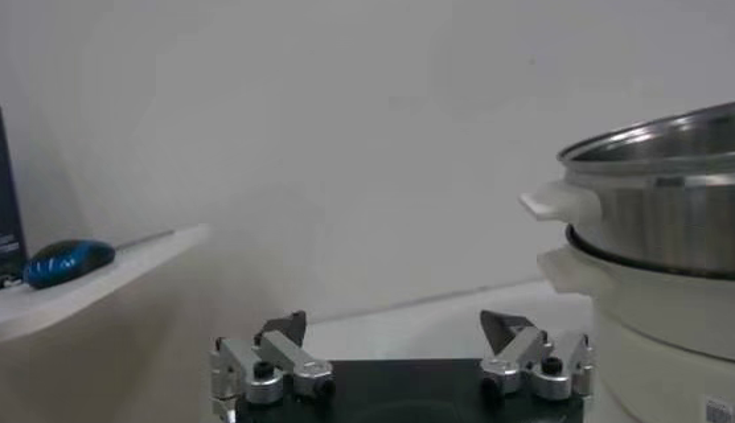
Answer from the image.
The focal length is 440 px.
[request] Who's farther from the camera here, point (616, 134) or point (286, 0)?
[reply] Point (286, 0).
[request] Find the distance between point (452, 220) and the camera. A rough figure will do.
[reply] Roughly 68 centimeters.
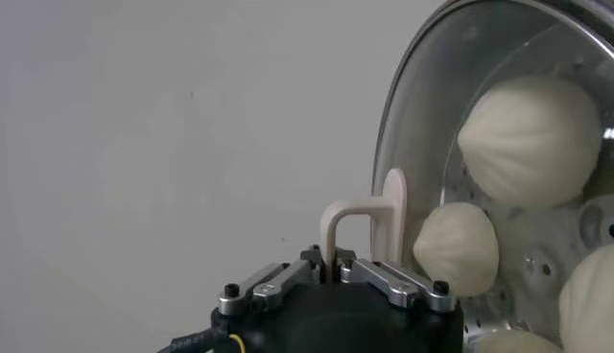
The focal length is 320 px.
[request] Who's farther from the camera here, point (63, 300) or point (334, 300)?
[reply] Point (63, 300).
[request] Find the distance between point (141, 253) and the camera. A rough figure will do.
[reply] Roughly 51 centimeters.
